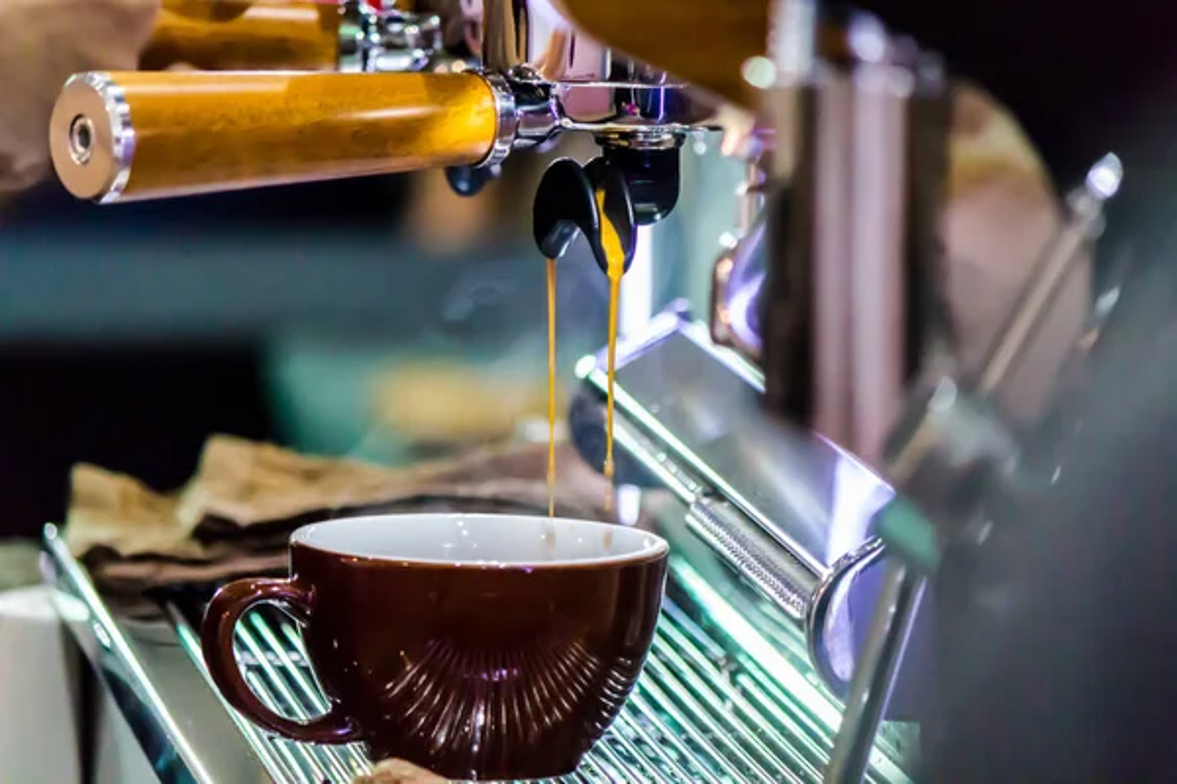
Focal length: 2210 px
Please estimate the real-world length of the wooden lever handle at 261,128, taking its longest visible dimension. (in centimeters) Format: JSON
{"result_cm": 10.5}
Give me a length estimate for the cup rim at 499,567. (in centimeters) Format: JSON
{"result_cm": 10.0}
In this picture, how far from the camera is the brown ceramic cup at 458,636 (centimeters)? Format: JSON
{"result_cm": 55.5}
length the brown ceramic cup at 458,636 please
(in centimeters) Format: JSON
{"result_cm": 11.6}
